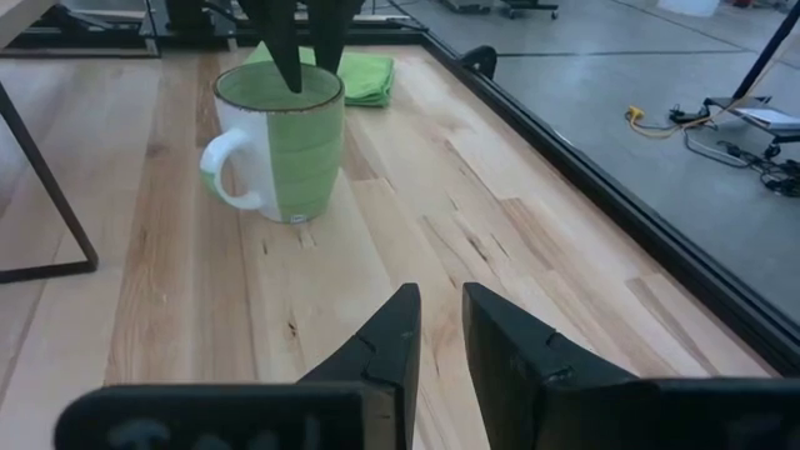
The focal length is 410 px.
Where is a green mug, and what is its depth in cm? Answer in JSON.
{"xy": [279, 141], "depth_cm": 26.7}
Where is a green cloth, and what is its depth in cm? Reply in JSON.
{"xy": [365, 69], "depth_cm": 56.2}
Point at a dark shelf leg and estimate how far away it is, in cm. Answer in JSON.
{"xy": [65, 269], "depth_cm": 27.0}
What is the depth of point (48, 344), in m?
0.232
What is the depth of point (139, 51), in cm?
55.1
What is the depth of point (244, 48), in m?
0.611
